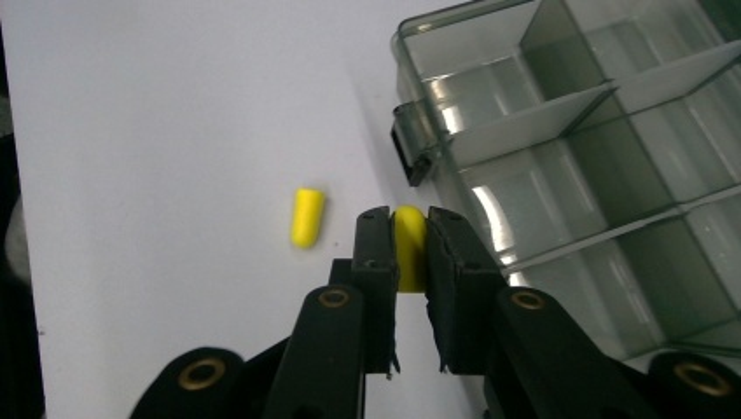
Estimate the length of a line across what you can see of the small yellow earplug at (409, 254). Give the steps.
Physical size: about 2.0 cm
Opposite edges: (409, 206), (409, 292)
Apparent size = 292 - 206 = 86 px
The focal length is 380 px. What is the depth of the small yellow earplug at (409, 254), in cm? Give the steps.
Depth = focal length * physical size / apparent size = 380 * 2.0 / 86 = 8.8 cm
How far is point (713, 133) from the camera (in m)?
0.17
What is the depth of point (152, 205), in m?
0.17
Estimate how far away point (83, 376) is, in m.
0.16
